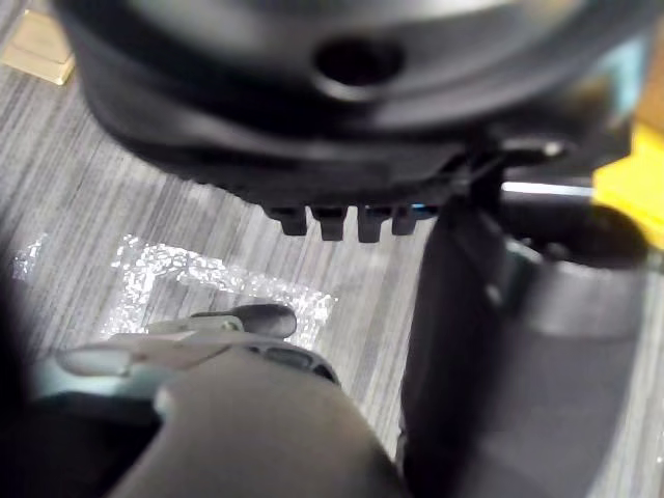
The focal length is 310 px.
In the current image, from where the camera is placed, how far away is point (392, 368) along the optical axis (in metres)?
0.667

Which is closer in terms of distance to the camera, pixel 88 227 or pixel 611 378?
pixel 611 378

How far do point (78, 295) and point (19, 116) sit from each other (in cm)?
31.8

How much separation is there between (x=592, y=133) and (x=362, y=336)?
624 millimetres

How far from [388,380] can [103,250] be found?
1.958ft

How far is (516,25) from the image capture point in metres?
0.037

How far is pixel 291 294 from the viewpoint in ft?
1.989

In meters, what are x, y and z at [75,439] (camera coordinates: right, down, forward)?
(-0.057, 0.037, 0.065)

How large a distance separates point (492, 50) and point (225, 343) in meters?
0.086

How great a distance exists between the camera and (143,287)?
1.822 feet

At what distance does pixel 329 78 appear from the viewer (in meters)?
0.043

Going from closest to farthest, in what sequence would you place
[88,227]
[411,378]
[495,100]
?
[495,100], [411,378], [88,227]

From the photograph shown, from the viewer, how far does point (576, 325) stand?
4.2cm

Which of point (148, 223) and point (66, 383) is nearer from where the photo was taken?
point (66, 383)

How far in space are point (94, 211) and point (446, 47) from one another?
672mm

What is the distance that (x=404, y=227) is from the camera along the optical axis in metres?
0.104

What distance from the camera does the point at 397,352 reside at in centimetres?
66.8

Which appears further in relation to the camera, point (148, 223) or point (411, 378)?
point (148, 223)

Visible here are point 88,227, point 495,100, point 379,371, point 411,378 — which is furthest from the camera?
point 379,371

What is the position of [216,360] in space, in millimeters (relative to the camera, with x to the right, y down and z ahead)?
(-31, 23, 75)

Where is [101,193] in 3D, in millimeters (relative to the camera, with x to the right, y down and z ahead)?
(-426, -125, 538)

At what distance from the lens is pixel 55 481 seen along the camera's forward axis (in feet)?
0.181

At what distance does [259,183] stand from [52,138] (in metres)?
0.697
